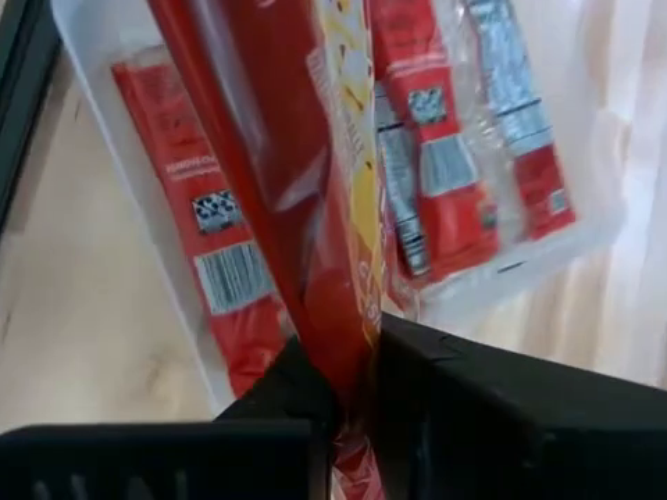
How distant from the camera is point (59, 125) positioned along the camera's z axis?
20.6 cm

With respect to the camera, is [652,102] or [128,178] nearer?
[128,178]

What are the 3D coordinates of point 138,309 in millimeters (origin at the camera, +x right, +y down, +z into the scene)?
(-95, 29, 211)

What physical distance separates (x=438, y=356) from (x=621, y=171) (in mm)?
377

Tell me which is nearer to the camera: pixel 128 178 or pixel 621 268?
pixel 128 178

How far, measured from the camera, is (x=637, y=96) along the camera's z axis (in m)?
0.39

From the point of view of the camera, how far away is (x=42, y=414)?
190 millimetres

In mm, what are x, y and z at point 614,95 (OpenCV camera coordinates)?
(226, -125, 378)

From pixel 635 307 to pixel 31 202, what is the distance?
40.8cm

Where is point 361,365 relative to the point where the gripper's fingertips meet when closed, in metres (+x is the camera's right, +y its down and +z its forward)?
(0.003, 0.000, -0.032)

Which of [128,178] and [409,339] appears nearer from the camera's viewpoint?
[409,339]

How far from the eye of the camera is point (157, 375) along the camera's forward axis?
21.1 cm

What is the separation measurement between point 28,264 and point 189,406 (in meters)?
0.10

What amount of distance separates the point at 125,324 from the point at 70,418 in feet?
0.16

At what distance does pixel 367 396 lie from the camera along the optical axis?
7.7 centimetres

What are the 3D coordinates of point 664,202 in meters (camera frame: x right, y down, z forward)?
(0.271, -0.039, 0.387)

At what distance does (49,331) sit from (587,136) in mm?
383

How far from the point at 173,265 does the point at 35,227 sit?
0.06 metres

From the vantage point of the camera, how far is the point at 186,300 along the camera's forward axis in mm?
221

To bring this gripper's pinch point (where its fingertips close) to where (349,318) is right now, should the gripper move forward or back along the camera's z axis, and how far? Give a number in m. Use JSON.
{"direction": "back", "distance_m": 0.036}

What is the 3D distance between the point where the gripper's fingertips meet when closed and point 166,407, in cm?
14.2

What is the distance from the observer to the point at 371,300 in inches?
3.29

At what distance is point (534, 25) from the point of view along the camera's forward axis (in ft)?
1.15

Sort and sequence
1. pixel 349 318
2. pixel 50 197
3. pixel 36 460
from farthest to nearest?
pixel 50 197, pixel 349 318, pixel 36 460

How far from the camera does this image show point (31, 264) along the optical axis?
195mm

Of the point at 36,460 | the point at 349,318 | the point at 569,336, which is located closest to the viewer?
the point at 36,460

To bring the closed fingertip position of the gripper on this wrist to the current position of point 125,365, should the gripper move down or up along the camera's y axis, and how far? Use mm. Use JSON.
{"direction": "down", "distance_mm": 35}
